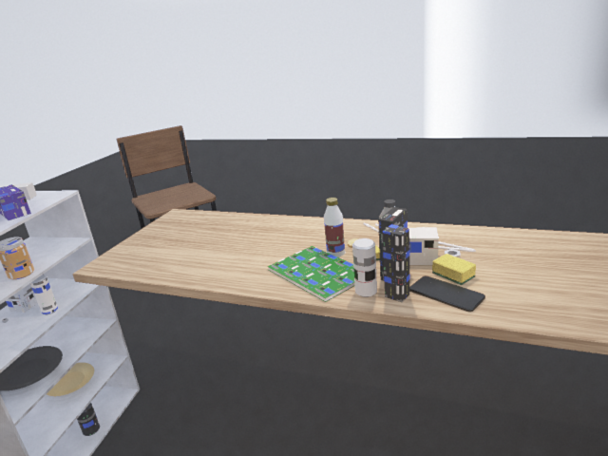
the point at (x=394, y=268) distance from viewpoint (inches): 42
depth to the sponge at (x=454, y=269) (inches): 44
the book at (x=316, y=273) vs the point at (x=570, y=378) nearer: book at (x=316, y=273)
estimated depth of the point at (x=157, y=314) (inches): 102
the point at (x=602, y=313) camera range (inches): 38
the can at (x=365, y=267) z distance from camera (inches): 42
